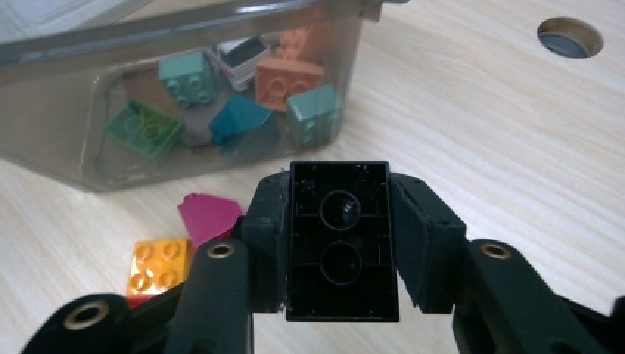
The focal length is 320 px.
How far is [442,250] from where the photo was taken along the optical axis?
0.07 m

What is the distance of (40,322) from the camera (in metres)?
0.19

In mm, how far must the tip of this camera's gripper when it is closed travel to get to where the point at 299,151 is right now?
116

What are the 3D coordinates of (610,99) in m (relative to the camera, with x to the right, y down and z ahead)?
(0.222, -0.058, 0.236)

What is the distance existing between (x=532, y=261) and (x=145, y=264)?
8.90 inches

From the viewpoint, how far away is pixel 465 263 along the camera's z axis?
0.227 feet

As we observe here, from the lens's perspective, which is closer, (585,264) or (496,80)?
(585,264)

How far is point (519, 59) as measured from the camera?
25.9 centimetres

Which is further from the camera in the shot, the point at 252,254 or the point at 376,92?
the point at 376,92

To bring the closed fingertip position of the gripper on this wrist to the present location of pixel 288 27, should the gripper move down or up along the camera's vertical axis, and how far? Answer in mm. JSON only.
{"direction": "up", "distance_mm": 62}

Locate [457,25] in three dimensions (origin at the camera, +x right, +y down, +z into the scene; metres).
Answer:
(0.129, -0.134, 0.280)

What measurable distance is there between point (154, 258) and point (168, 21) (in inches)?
5.18

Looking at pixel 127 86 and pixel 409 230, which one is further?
pixel 127 86

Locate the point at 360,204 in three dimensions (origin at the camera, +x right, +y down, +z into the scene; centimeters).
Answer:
(1.6, 0.9, 10.4)

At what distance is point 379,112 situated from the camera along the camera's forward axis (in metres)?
0.24

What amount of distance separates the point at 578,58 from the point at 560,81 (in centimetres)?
4.8

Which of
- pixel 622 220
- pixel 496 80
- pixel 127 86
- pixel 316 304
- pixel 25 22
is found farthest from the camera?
pixel 25 22

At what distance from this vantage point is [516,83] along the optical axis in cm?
24.7

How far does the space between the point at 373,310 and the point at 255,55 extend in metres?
0.11

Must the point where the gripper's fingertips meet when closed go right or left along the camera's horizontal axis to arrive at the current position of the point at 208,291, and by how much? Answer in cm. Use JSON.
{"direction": "left", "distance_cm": 2.8}

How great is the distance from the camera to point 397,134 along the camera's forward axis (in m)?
0.23

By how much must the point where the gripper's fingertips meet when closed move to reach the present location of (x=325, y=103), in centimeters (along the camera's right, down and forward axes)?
(-0.1, -5.0, 7.0)

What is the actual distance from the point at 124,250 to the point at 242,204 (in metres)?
0.08

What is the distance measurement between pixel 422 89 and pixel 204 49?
0.18m

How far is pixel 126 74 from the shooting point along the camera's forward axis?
126 mm

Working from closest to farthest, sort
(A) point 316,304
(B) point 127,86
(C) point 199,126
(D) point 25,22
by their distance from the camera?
1. (A) point 316,304
2. (B) point 127,86
3. (C) point 199,126
4. (D) point 25,22

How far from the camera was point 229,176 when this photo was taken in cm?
22.6
